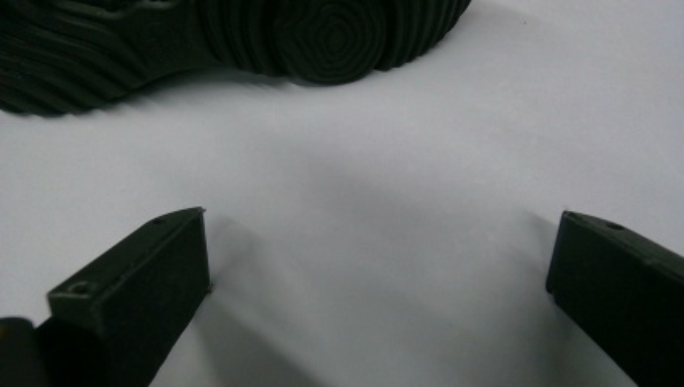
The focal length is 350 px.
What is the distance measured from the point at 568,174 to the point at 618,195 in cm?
1.6

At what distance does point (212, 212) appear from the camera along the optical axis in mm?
108

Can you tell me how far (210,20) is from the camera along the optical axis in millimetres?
102

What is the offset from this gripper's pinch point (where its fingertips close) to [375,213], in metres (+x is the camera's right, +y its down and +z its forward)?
(0.001, 0.000, -0.005)

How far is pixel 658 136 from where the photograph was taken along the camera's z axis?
11.9 centimetres

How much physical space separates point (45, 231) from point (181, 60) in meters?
0.07

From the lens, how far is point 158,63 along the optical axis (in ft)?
0.36

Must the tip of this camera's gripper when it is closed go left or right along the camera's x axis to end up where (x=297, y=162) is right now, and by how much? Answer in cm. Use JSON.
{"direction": "left", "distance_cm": 2.3}

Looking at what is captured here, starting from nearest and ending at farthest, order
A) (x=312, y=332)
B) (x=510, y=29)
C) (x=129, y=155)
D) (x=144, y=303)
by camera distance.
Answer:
(x=144, y=303)
(x=312, y=332)
(x=129, y=155)
(x=510, y=29)

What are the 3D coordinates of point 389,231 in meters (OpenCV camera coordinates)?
(0.014, 0.011, 0.105)

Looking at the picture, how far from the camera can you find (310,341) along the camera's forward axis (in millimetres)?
91

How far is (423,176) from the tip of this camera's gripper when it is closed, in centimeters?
2.1

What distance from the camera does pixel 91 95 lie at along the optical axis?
116 mm

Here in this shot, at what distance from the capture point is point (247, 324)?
9.3cm

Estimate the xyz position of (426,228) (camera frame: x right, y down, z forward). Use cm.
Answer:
(2.6, 1.1, 10.5)

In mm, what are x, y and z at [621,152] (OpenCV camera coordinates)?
(94, -14, 116)

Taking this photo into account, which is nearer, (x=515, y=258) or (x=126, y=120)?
(x=515, y=258)

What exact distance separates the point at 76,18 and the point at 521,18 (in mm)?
160

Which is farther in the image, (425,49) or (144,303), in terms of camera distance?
(425,49)

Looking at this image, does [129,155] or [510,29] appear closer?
[129,155]

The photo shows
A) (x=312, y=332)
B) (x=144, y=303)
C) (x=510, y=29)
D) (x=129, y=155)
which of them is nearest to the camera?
(x=144, y=303)

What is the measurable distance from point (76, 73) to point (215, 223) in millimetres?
65

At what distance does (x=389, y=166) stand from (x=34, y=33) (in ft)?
0.36

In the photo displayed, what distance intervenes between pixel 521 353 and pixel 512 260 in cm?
2.5

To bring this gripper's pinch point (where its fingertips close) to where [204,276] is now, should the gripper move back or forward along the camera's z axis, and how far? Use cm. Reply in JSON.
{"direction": "back", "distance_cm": 3.1}

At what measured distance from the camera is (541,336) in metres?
0.09

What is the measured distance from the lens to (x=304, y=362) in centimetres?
8.9
